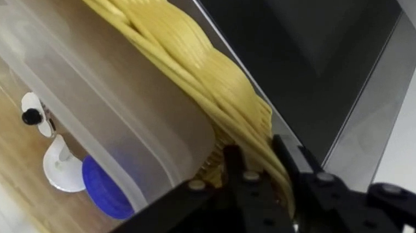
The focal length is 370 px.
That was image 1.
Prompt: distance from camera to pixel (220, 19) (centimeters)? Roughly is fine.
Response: 21

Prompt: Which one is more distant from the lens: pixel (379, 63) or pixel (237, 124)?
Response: pixel (379, 63)

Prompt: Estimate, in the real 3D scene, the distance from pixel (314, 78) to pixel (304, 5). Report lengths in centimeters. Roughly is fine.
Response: 6

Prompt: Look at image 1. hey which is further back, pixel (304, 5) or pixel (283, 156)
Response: pixel (304, 5)

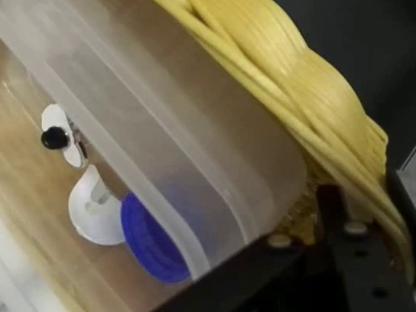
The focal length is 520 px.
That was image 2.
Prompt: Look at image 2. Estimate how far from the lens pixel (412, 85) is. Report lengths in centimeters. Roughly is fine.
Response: 33

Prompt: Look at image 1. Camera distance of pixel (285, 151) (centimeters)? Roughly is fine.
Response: 15

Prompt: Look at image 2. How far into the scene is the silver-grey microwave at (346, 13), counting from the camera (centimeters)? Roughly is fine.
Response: 31

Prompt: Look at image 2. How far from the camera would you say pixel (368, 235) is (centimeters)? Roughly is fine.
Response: 12

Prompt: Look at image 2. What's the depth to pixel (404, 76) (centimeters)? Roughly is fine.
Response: 33

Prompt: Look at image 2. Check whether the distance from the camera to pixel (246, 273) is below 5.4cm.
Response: No

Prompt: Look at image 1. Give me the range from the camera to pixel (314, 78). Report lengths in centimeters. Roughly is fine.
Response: 25

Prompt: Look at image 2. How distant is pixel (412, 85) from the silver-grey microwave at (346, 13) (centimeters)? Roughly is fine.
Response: 7

